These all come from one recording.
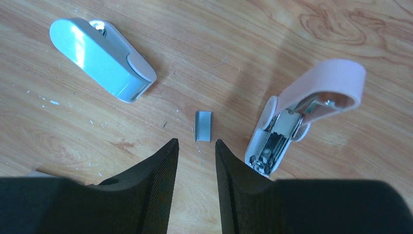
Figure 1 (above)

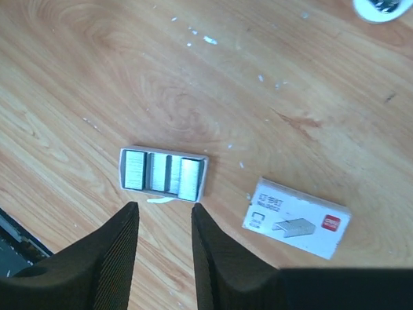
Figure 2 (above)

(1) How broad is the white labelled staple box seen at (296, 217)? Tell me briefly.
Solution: About 3.2cm.
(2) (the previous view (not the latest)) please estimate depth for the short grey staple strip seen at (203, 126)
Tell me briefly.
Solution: Roughly 17.3cm from the viewpoint.
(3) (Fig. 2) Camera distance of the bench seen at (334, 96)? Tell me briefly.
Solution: Close to 19.0cm.
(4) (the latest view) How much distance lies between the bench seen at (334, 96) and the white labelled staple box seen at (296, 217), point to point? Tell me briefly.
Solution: Somewhere around 7.3cm.
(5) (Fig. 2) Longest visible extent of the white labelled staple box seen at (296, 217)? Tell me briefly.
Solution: close to 5.5cm
